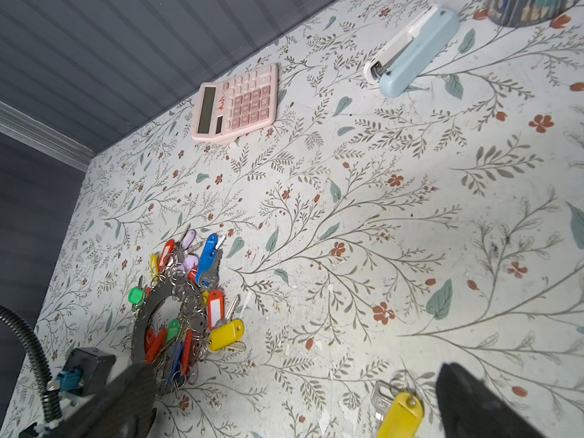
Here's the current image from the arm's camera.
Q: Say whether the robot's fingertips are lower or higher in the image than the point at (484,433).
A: higher
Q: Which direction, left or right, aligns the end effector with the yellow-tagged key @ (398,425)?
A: right
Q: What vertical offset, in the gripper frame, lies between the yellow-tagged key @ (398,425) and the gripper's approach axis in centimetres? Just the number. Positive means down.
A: +15.1
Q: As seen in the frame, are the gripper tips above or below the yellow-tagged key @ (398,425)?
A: above
